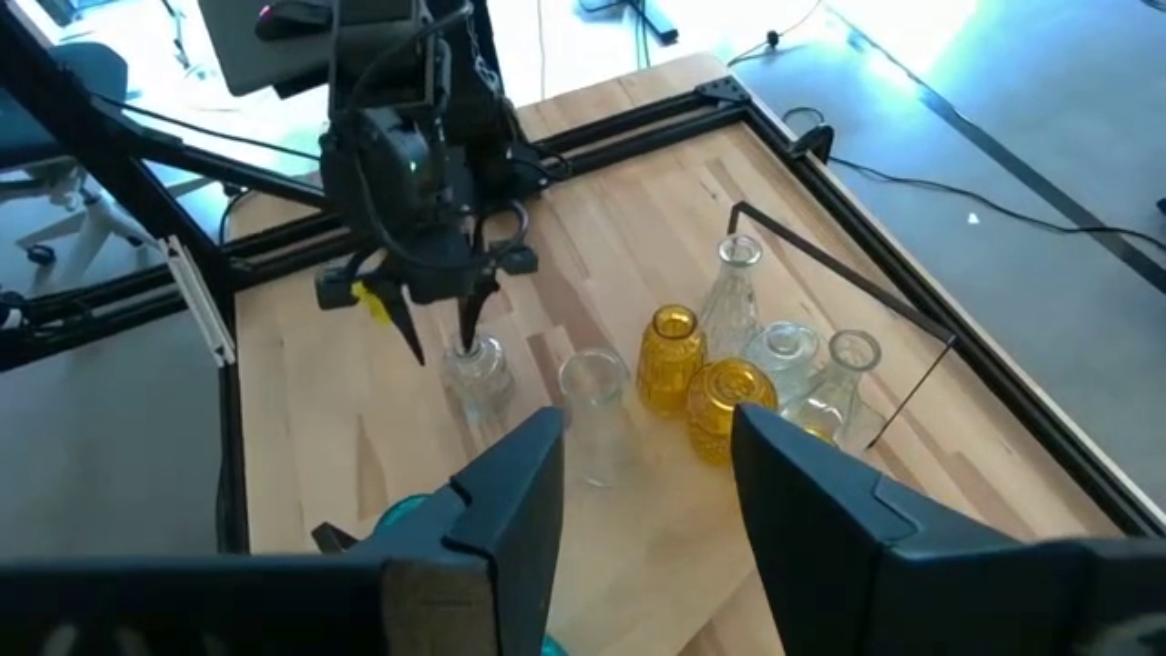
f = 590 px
10 cm of clearance, enough for the amber vase at x=669, y=347? -> yes
